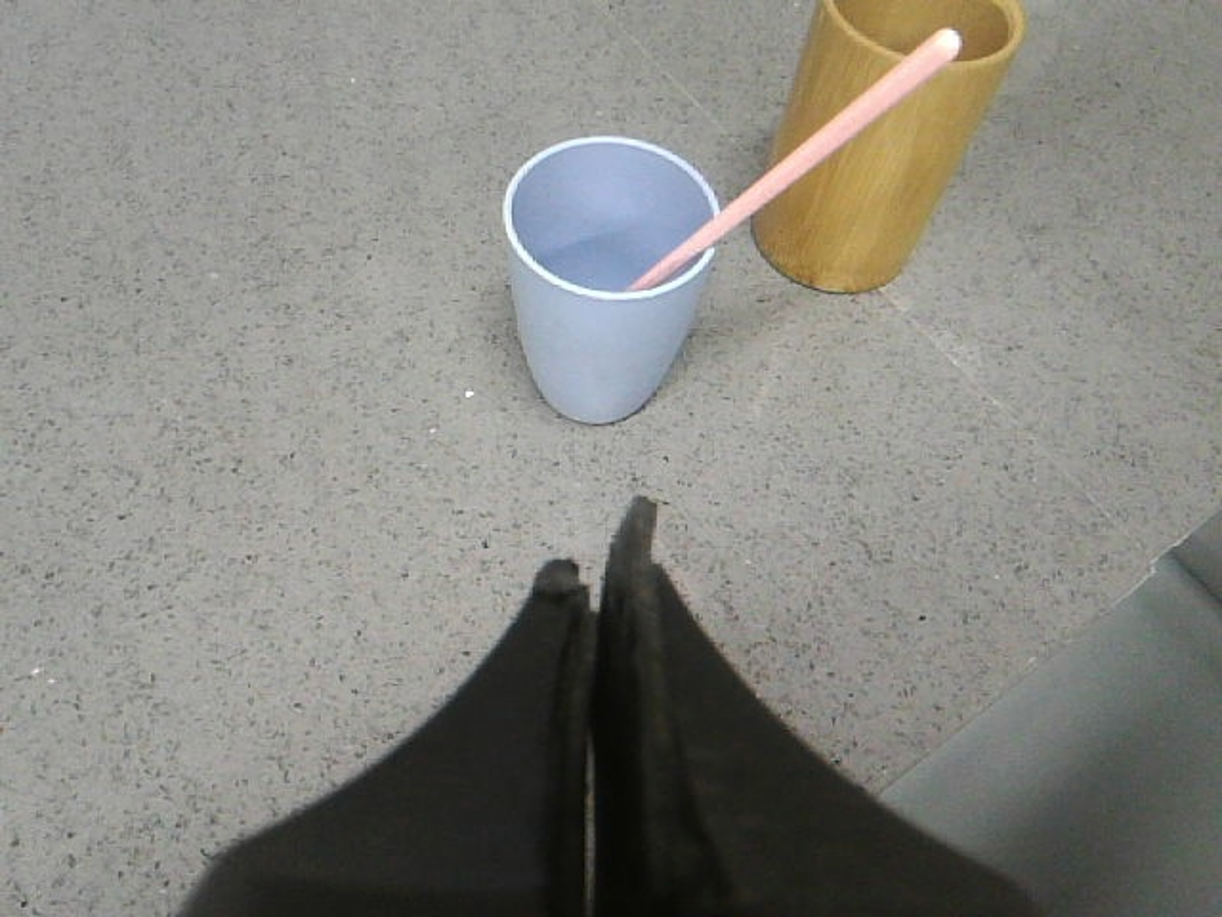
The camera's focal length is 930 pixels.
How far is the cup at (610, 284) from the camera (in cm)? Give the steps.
True size ≈ 11.6 cm
Edge pixels: (610, 138), (610, 421)
Size in the image = 421 − 138 = 283 px
Depth = focal length × true size ÷ size in the image = 930 × 11.6 ÷ 283 = 38.1 cm
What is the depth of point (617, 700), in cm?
9.7
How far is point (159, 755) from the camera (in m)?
0.328
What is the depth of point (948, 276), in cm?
47.6
